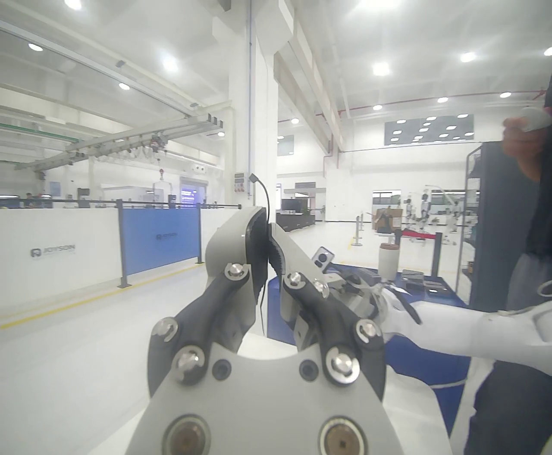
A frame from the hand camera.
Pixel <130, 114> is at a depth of 493 cm.
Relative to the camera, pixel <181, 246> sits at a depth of 355 cm.
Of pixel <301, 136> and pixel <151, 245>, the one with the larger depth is pixel <301, 136>.
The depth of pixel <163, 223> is 321 cm.
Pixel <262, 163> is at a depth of 474 cm.
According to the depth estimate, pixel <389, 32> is 428 cm from the camera.
